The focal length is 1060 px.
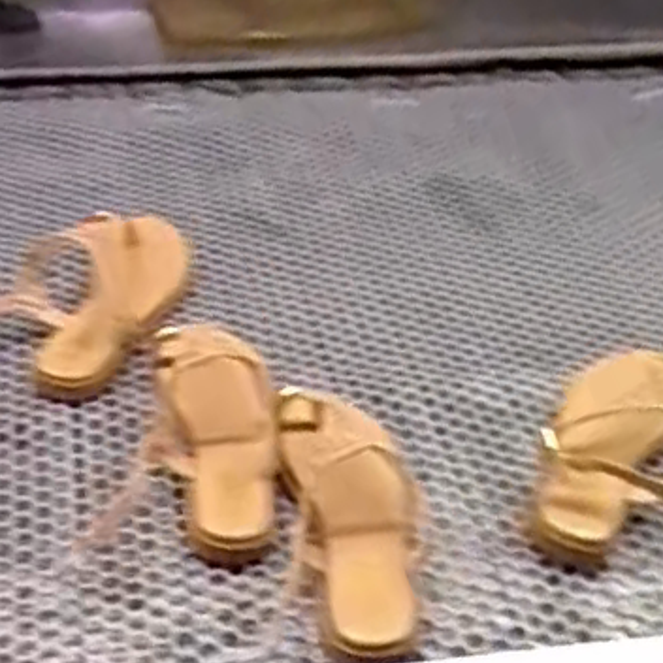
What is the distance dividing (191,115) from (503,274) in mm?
453

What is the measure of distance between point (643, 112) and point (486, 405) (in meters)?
0.649

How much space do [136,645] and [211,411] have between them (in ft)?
0.613

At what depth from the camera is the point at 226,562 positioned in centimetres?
66.5

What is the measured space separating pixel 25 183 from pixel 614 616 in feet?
2.380

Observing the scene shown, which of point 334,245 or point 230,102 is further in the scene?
point 230,102

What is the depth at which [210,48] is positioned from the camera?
1.293 meters

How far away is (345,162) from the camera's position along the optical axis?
1.130 metres

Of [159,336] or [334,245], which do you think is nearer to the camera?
[159,336]

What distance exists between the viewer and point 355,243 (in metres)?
0.984

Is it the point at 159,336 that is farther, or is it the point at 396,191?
the point at 396,191

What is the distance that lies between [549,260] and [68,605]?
566 mm

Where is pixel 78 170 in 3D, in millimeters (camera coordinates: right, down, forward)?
(-264, -168, 1099)

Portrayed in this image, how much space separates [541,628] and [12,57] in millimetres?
921

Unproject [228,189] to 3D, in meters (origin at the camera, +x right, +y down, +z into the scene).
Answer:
(-0.104, -0.143, 1.070)

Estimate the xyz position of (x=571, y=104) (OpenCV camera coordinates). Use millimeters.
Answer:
(291, -275, 1324)

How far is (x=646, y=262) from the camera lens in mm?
987

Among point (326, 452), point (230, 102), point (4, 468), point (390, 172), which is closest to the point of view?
point (326, 452)

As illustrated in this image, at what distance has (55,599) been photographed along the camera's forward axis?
0.627 m

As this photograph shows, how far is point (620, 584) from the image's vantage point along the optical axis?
680 millimetres

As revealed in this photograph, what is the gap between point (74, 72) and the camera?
4.153 ft

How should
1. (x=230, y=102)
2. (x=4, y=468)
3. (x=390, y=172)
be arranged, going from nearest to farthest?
(x=4, y=468)
(x=390, y=172)
(x=230, y=102)

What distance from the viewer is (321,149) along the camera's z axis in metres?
1.125
